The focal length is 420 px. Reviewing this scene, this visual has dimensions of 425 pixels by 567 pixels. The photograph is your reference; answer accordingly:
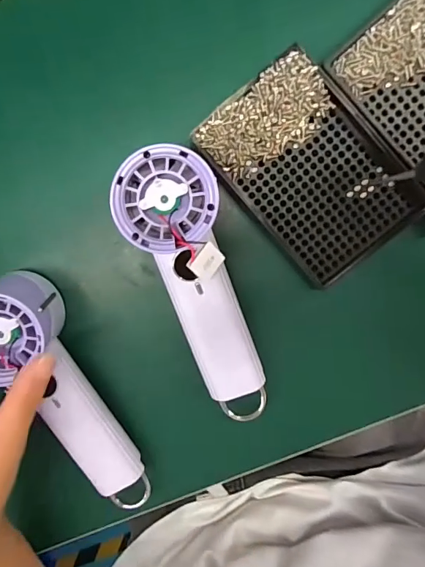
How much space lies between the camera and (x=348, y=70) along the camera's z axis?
281 mm

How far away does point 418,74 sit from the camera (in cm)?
28.8

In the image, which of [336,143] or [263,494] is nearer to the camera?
[336,143]

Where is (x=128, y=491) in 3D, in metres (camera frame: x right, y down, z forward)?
(-0.065, 0.154, 0.307)

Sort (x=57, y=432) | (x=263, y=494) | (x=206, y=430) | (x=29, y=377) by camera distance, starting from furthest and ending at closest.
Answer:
1. (x=263, y=494)
2. (x=206, y=430)
3. (x=57, y=432)
4. (x=29, y=377)

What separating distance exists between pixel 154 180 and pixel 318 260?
5.02 inches

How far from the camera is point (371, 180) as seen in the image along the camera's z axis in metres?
0.295

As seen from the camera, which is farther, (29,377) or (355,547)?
(355,547)

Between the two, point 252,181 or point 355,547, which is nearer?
point 252,181

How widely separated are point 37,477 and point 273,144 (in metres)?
0.340

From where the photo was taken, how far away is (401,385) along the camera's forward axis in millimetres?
347

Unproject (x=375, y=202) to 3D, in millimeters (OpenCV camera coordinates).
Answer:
(105, -55, 298)

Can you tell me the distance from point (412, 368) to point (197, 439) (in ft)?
0.568

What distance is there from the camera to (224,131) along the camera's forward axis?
275 mm

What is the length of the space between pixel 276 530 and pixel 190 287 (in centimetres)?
26.1

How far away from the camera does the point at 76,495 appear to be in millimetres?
388

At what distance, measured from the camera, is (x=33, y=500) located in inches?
14.04

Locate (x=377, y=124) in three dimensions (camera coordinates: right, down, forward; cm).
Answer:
(10.2, -10.4, 28.7)

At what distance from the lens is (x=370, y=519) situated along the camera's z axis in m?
0.397

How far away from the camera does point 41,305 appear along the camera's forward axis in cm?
26.0

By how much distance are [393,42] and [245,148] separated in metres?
0.109

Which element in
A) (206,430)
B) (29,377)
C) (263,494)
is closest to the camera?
(29,377)

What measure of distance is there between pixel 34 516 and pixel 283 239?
0.323 m
